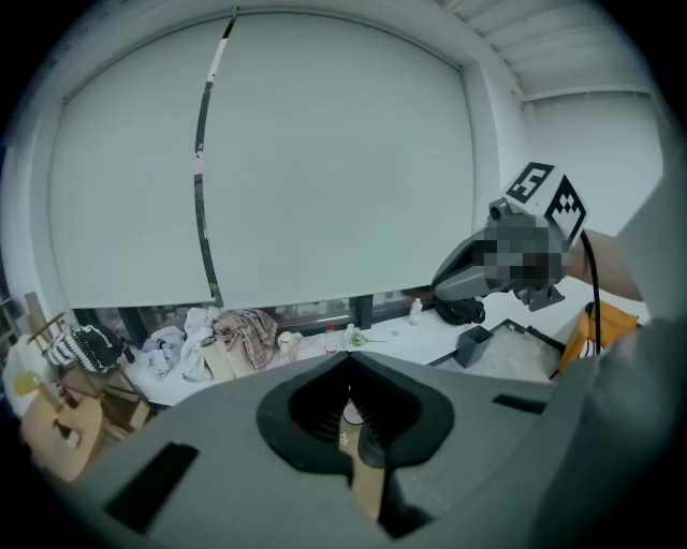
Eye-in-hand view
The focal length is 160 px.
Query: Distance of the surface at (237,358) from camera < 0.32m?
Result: No
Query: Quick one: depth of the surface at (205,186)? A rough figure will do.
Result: 0.56m
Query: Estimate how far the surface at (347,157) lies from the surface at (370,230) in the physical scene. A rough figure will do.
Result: 0.40m
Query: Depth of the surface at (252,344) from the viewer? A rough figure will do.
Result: 0.66m
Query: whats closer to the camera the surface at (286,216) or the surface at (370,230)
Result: The surface at (286,216)
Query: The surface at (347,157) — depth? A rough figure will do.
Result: 0.71m
